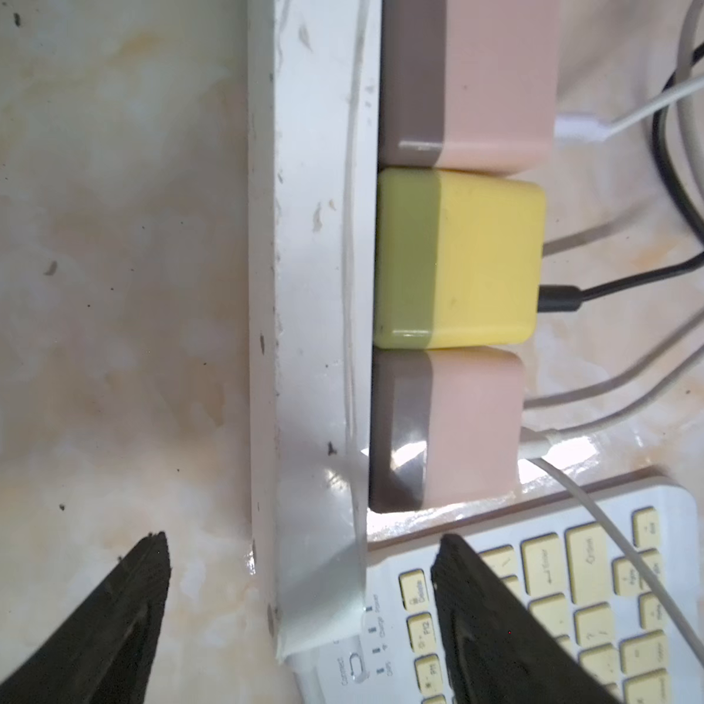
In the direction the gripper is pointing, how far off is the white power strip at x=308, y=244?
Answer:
0.9 inches.
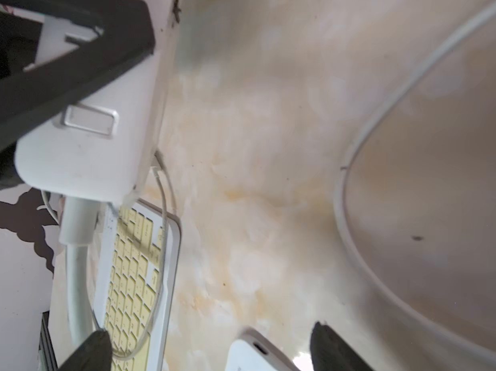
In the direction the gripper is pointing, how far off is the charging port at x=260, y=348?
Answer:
1.1 inches.
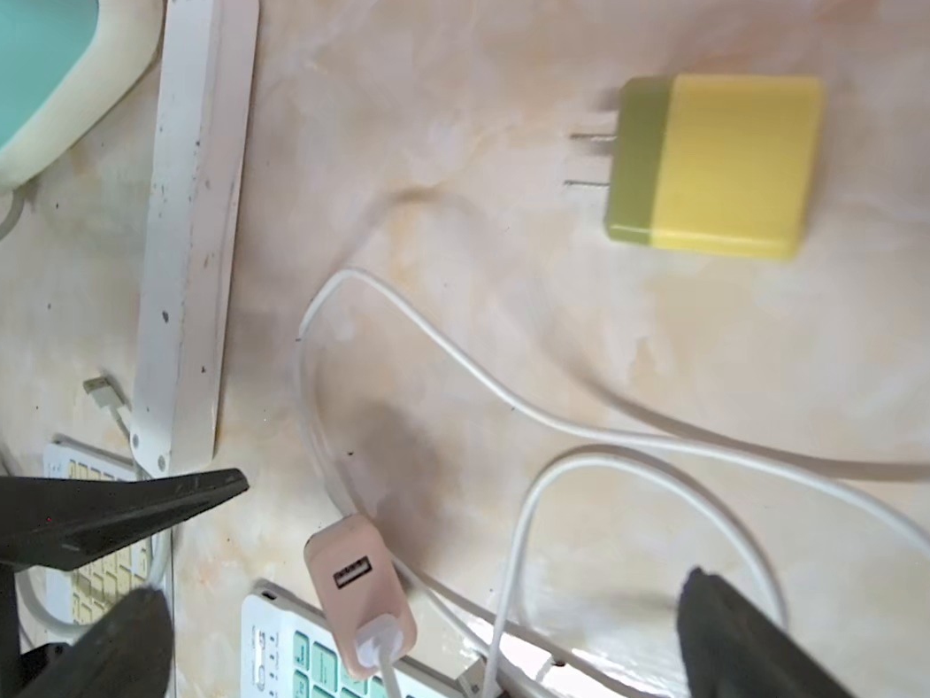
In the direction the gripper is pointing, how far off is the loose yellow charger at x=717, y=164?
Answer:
3.2 inches.
